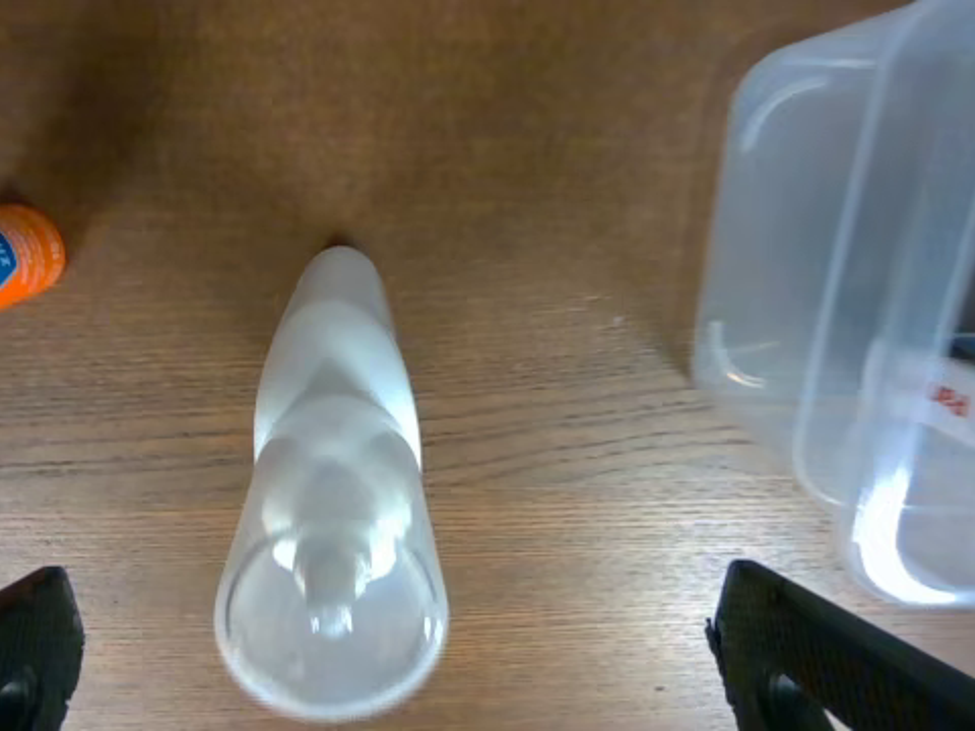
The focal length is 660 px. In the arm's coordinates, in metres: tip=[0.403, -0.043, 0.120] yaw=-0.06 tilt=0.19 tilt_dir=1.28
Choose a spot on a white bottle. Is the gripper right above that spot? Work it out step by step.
White bottle: at (332, 595)
Spot straight below the gripper: (396, 600)
Error right in the image ≈ -0.009 m
Error up in the image ≈ 0.009 m
Image right, in the arm's axes = (cos(yaw), sin(yaw)) = (cos(-0.06), sin(-0.06)) = (0.998, -0.060)
Image up, in the arm's axes = (-sin(yaw), cos(yaw)) = (0.060, 0.998)
Move = error right * image right + error up * image up = -0.009 * (0.998, -0.060) + 0.009 * (0.060, 0.998) = (-0.008, 0.010) m
Target = tip + move = (0.403, -0.043) + (-0.008, 0.010) = (0.395, -0.033) m
Length of the move = sqrt((-0.008)^2 + 0.010^2) = 0.013 m
Lined up (within 0.02 m)? 0.013 < 0.02, so yes
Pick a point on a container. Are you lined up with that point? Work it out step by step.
Container: at (886, 149)
Spot straight below the gripper: (396, 600)
Error right in the image ≈ 0.159 m
Error up in the image ≈ 0.071 m
Image right, in the arm's axes = (cos(yaw), sin(yaw)) = (cos(-0.06), sin(-0.06)) = (0.998, -0.060)
Image up, in the arm's axes = (-sin(yaw), cos(yaw)) = (0.060, 0.998)
Move = error right * image right + error up * image up = 0.159 * (0.998, -0.060) + 0.071 * (0.060, 0.998) = (0.163, 0.061) m
Target = tip + move = (0.403, -0.043) + (0.163, 0.061) = (0.566, 0.018) m
Length of the move = sqrt(0.163^2 + 0.061^2) = 0.174 m
Lined up (within 0.02 m)? 0.174 >= 0.02, so no
